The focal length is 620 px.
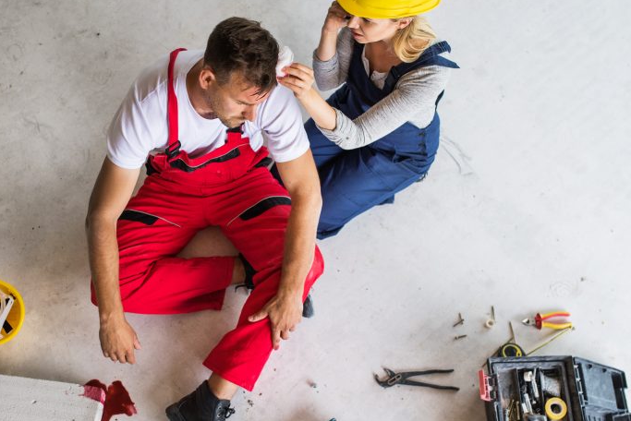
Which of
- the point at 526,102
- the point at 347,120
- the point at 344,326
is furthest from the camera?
the point at 526,102

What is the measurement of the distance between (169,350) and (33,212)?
0.68 metres

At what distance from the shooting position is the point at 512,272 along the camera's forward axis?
2.22 m

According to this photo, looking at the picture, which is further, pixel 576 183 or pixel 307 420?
pixel 576 183

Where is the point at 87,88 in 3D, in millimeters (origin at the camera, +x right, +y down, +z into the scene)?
(-852, -456, 2294)

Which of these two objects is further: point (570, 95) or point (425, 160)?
point (570, 95)

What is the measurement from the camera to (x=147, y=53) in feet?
7.80

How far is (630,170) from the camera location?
241 cm

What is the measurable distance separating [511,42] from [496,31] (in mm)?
75

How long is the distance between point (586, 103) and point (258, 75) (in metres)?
1.63

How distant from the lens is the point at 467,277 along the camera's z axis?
7.21 ft

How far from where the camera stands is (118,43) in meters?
2.38

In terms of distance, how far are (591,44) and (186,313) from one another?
1.95 metres

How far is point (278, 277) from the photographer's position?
175cm

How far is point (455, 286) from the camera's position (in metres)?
2.18

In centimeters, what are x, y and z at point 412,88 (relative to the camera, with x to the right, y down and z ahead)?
(26, -33, 168)

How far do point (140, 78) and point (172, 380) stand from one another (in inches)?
38.4

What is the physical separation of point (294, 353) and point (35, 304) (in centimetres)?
87

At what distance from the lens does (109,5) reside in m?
2.43

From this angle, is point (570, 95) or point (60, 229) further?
point (570, 95)

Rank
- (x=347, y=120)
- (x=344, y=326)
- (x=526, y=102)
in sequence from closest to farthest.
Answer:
1. (x=347, y=120)
2. (x=344, y=326)
3. (x=526, y=102)

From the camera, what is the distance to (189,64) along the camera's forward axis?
1.57m

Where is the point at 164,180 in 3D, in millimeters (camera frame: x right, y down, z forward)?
(-465, -92, 1901)
